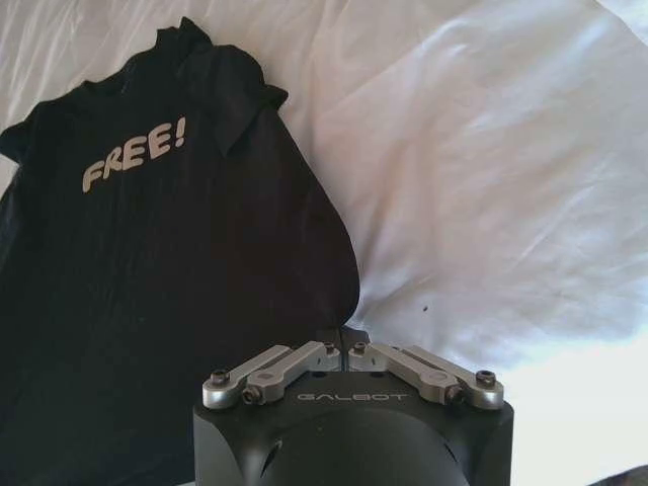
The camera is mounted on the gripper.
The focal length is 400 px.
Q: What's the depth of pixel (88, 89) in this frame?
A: 0.60 meters
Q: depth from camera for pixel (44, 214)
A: 0.54 meters
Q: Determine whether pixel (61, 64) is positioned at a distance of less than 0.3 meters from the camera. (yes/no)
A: no
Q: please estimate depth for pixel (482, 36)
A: 0.34 meters
